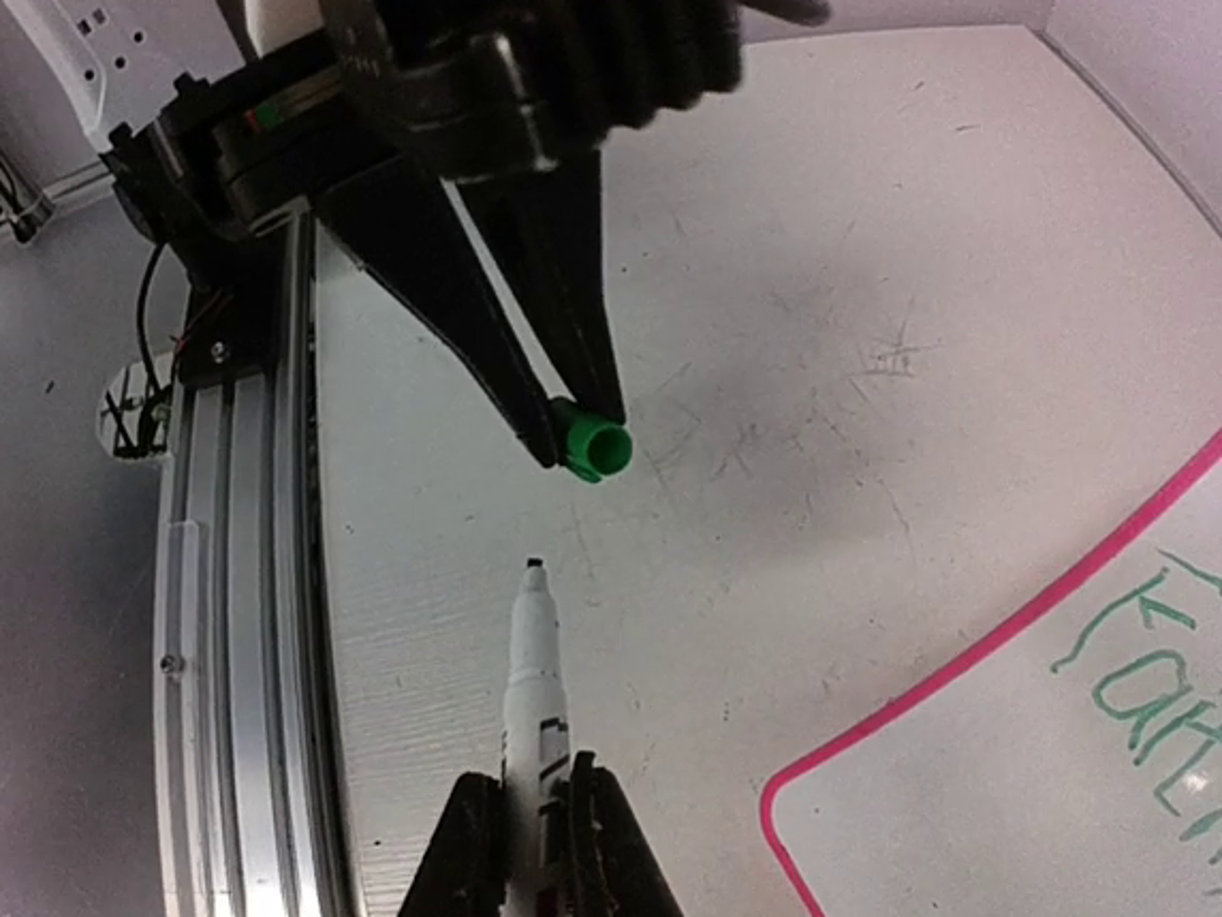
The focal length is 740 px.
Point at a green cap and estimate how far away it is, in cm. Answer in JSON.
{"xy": [597, 441], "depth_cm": 15.3}
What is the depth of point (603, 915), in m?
0.061
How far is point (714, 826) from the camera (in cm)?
28.9
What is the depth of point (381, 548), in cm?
38.2
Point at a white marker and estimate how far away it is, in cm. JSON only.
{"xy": [535, 774], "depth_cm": 9.1}
